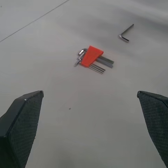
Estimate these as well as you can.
Compare point (x=164, y=104) with the thin silver L-shaped rod at (x=126, y=31): which one is closer to the camera? Reply in plain English.
Answer:
Point (x=164, y=104) is closest.
Which object lies further away from the lens, point (x=29, y=124) or point (x=76, y=63)? Reply in plain English.
Answer:
The farther one is point (x=76, y=63).
The thin silver L-shaped rod at (x=126, y=31) from point (x=76, y=63), distance (centimeters)? Reply in plain English.
Answer:
I get 15.0 cm.
Range to point (x=91, y=48) (centimeters)? Reply in plain English.
Answer:
It's 25.9 cm away.
is point (x=74, y=63) further away than 20 cm from cam
Answer:
Yep
So how far is point (x=164, y=141) from point (x=29, y=124) (centimeters)? Reply in plain English.
Answer:
Around 7.3 cm.
Tell me the distance from the camera to point (x=30, y=113). Report lengths in centimeters. Reply in plain English.
Answer:
7.6 cm from the camera.
what depth is point (x=164, y=141) at
Report lengths in centimeters. Reply in plain English.
Answer:
The depth is 7.4 cm.
